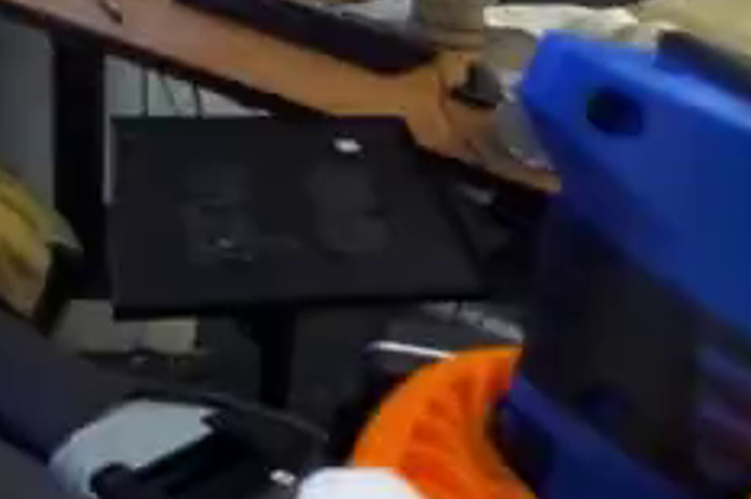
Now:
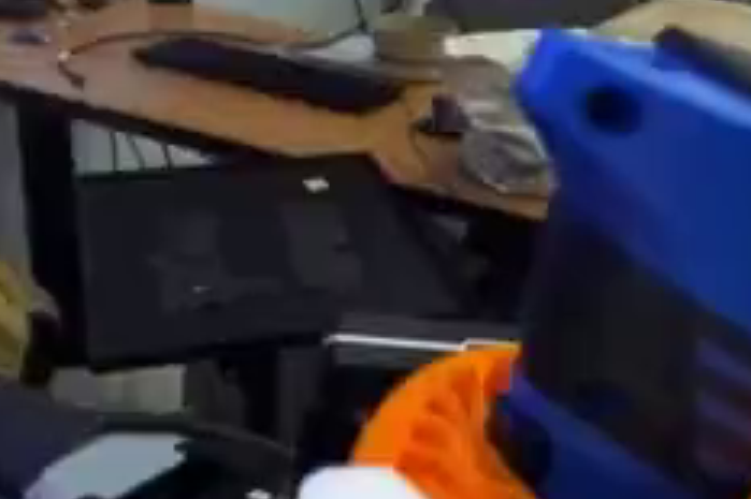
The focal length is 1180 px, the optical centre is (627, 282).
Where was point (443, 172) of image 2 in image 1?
[472, 141]
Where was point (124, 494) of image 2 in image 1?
[149, 463]
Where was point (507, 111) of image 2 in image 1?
hidden
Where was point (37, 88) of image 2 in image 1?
[75, 21]
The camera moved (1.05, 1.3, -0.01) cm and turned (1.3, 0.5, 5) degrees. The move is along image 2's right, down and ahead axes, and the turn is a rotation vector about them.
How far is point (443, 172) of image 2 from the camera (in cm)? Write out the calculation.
Match in image 1: (472, 141)
Lens distortion: small
Corrected for the turn = (472, 141) rotated by (-1.3, -0.5, -5) degrees = (451, 182)
Parallax in y = 182 − 172 = 10 px
Pixels from centre = 182 − 282 = -100 px
Depth = (focal length × move down − pixels from centre × move ahead) ÷ parallax = (1180 × 1.3 − (-100) × (-0.01)) ÷ 10 = (1534 − 1) ÷ 10 = 1533 ÷ 10 = 153.3 cm
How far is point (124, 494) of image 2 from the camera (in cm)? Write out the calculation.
Match in image 1: (149, 463)
Lens distortion: small
Corrected for the turn = (149, 463) rotated by (-1.3, -0.5, -5) degrees = (154, 533)
Parallax in y = 533 − 494 = 39 px
Pixels from centre = 533 − 282 = 251 px
Depth = (focal length × move down − pixels from centre × move ahead) ÷ parallax = (1180 × 1.3 − 251 × (-0.01)) ÷ 39 = (1534 − (-2.51)) ÷ 39 = 1536.51 ÷ 39 = 39.4 cm
